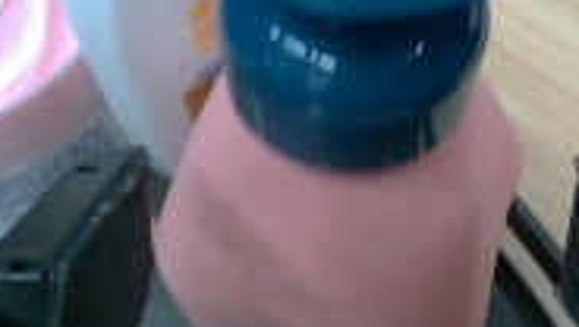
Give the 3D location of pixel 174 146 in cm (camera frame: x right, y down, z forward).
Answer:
(-2.9, -0.4, 17.2)

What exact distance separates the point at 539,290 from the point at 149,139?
11.7 centimetres

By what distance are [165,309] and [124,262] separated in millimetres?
120

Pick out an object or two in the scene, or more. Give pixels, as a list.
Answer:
- pink pump bottle (335, 246)

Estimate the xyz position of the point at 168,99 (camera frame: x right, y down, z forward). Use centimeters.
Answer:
(-2.8, -1.5, 15.6)

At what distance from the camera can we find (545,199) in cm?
21.9

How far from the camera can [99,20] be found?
130 mm

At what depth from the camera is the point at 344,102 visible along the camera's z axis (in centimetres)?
8.9

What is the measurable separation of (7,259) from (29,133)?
10.2cm

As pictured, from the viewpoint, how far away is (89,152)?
0.188 m

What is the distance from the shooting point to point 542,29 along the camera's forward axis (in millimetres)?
251

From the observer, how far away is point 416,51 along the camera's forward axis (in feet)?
0.341

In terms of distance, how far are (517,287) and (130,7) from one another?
5.35 inches

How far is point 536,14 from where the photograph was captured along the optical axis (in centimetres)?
25.5

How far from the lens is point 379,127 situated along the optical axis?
109 millimetres
